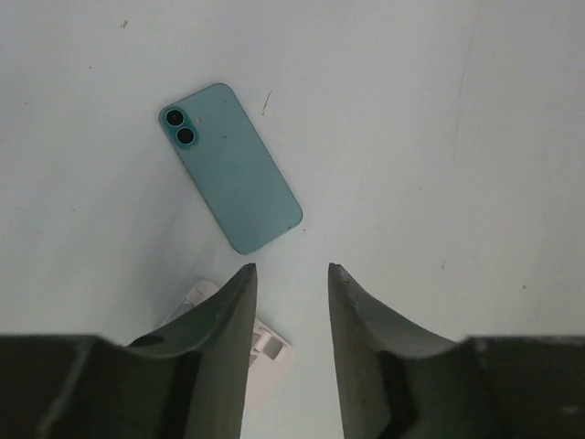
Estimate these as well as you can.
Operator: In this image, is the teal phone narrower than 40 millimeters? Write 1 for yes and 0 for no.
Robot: 0
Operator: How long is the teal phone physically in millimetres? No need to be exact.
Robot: 147 millimeters
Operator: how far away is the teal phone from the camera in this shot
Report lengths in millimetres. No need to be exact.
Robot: 317 millimeters
